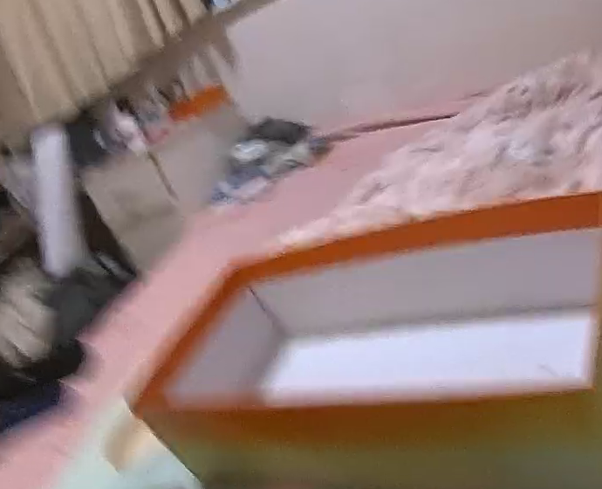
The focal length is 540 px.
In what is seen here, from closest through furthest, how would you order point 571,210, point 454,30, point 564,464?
point 564,464 → point 571,210 → point 454,30

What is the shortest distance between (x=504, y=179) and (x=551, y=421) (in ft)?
1.796

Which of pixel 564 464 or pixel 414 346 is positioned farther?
pixel 414 346

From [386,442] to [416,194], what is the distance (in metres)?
0.533

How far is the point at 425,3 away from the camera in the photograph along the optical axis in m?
1.310

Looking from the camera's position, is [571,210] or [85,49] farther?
[85,49]

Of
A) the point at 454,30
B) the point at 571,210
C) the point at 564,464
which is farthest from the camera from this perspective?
the point at 454,30

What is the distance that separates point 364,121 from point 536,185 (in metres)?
0.969

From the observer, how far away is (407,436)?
0.595 feet

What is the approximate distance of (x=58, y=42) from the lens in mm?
1724

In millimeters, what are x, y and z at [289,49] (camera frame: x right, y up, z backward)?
(-60, 592, -1555)

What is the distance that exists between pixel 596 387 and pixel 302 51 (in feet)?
5.030

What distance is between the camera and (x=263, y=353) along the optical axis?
35.8 centimetres

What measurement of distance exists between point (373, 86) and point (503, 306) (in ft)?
4.291

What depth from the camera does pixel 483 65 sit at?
1317 mm

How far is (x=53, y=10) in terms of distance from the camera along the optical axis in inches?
65.57

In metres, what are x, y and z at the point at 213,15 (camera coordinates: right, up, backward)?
(-0.309, 0.743, -1.607)

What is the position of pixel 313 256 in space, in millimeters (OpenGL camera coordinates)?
(8, -7, -325)

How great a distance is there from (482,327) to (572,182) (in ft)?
1.267

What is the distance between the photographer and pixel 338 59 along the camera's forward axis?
59.24 inches

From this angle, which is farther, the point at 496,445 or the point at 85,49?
the point at 85,49

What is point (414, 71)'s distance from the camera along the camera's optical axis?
141.9cm

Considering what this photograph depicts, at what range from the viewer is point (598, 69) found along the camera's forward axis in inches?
43.97
